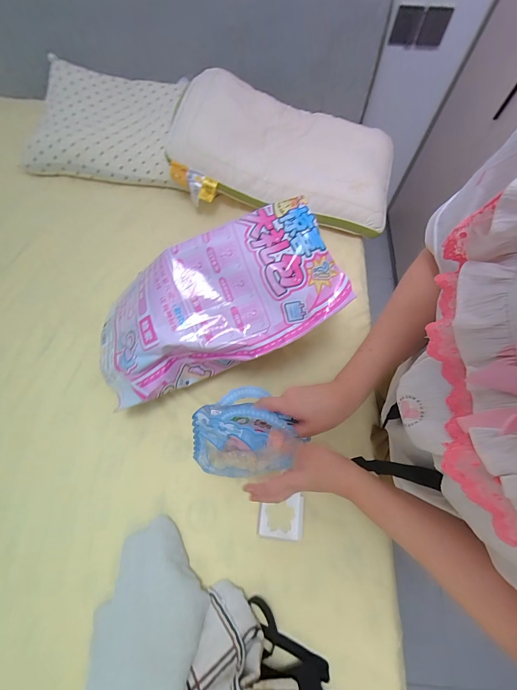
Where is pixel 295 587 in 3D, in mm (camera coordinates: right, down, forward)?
(67, 445, 526)

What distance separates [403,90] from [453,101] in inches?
7.13

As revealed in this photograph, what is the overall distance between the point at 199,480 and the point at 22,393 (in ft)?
1.45

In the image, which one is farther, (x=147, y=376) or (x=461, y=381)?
(x=147, y=376)

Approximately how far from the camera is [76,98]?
0.91 metres

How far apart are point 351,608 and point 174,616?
1.022ft

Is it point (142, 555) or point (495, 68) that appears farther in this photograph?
point (495, 68)

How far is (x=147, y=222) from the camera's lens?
88.7cm

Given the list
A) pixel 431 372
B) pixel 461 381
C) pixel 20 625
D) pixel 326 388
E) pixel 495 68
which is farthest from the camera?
pixel 495 68

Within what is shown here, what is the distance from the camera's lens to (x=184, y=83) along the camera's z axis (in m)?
0.88

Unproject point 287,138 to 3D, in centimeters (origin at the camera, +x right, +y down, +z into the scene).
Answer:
(9.0, -64.5, 90.2)

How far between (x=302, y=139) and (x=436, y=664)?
176.4 centimetres

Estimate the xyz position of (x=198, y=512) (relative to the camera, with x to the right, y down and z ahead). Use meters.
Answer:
(-0.117, 0.325, 0.557)

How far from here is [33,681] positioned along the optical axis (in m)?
0.47

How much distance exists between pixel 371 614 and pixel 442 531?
0.36 metres

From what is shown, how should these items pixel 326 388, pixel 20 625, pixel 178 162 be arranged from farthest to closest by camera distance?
1. pixel 178 162
2. pixel 20 625
3. pixel 326 388

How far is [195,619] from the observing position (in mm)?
478

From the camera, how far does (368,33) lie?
0.86m

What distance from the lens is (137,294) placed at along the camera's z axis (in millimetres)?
551

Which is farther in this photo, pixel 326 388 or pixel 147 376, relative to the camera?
pixel 147 376

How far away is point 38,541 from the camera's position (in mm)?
577

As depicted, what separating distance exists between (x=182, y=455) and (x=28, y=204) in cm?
88.8

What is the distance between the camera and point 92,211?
876mm
